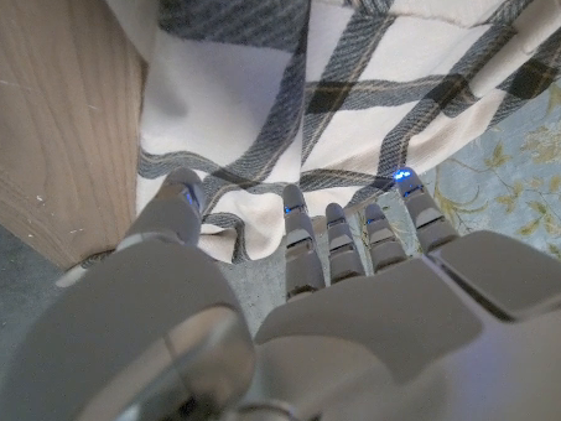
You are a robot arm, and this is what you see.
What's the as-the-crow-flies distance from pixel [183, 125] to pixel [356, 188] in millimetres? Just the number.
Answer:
294
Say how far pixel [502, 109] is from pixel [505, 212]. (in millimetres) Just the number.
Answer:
303
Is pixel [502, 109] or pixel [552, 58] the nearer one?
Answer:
pixel [552, 58]
